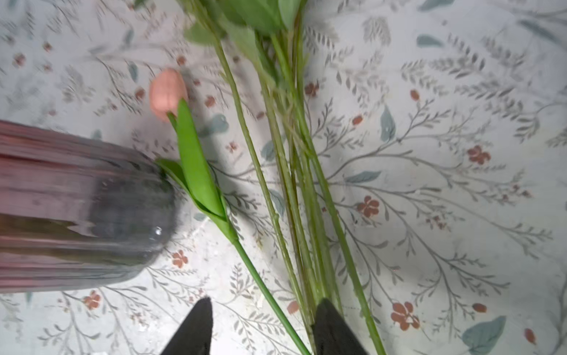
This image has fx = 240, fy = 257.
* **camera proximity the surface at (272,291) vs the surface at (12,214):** the surface at (12,214)
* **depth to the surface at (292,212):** 0.180m
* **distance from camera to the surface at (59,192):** 0.114m
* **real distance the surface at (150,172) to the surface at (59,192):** 0.072m
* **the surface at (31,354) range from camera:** 0.202m
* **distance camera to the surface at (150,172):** 0.184m
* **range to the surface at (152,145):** 0.227m
